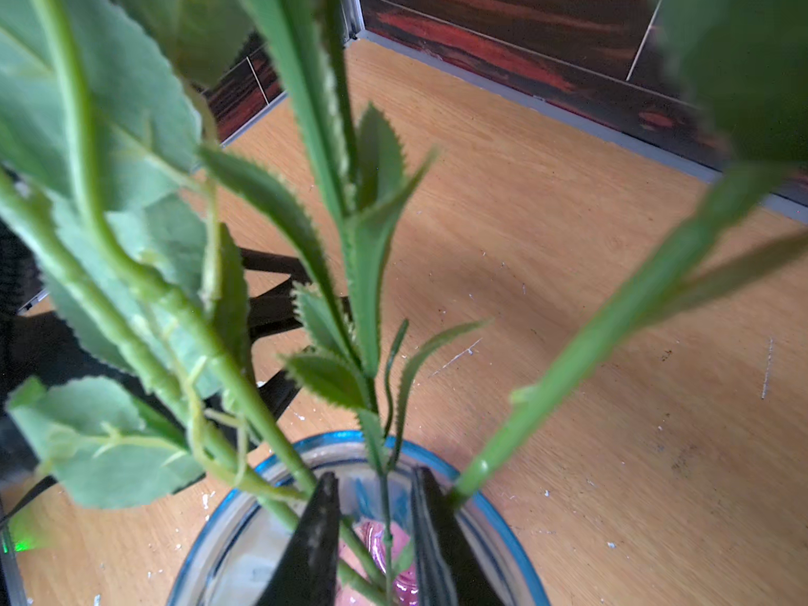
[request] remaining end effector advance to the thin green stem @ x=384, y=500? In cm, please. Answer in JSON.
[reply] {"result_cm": 1.7}
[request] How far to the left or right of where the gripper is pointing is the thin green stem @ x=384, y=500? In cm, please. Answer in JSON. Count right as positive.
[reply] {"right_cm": 0.6}
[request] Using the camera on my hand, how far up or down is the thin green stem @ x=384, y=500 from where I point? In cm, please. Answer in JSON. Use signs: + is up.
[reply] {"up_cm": -2.9}
